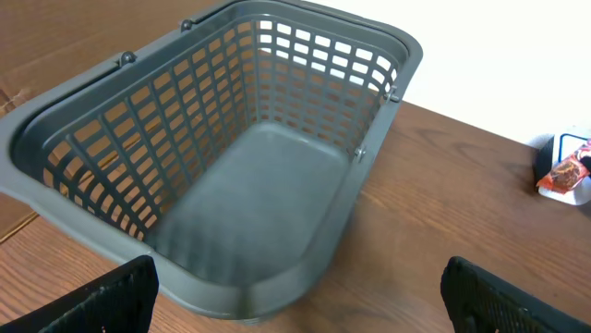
How much does the wrist need to advance for the fingertips to be even with the grey basket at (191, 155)? Use a full sentence. -> Depth-wise, along the approach, the grey basket lies in front of the fingers by 38.7 centimeters.
For alignment with the grey basket, what lateral step should the arm take? Use a full sentence. -> Measured sideways from the fingers, the position of the grey basket is 17.8 centimeters left.
